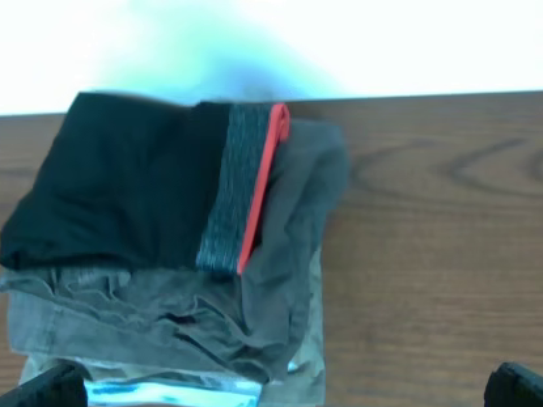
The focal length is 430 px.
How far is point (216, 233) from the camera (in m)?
0.367
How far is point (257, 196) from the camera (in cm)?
37.0
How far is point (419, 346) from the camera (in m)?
0.411
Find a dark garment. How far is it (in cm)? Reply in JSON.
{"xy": [143, 200], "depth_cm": 38.6}
